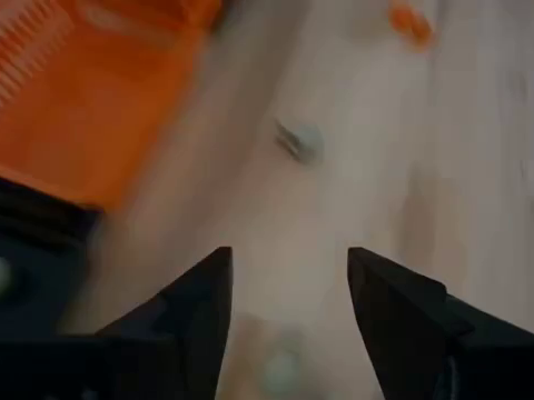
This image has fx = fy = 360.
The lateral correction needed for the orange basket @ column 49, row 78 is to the left.
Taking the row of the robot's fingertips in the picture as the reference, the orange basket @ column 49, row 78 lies above it.
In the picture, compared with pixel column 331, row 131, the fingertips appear lower.
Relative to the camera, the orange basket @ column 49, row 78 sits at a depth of 23.5cm.
